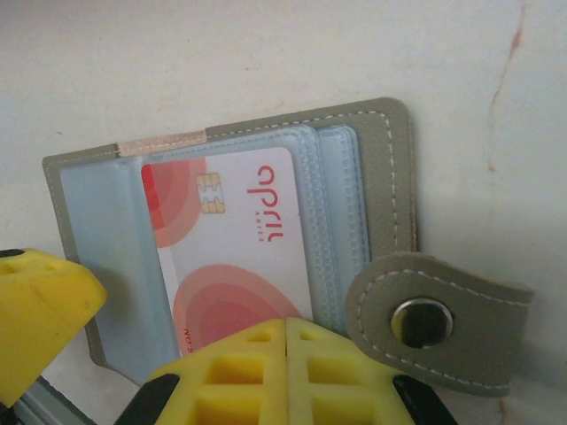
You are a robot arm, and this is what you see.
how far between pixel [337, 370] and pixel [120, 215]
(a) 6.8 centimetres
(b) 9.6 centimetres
(b) 9.6 centimetres
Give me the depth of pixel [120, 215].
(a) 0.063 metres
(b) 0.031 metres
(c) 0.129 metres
(c) 0.129 metres
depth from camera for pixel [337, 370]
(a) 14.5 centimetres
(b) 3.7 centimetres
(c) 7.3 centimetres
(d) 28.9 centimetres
(c) 7.3 centimetres
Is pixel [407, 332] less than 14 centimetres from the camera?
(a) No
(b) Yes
(b) Yes
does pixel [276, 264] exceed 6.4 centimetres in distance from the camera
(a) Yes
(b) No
(a) Yes
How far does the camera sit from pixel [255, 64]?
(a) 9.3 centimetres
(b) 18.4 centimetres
(a) 9.3 centimetres
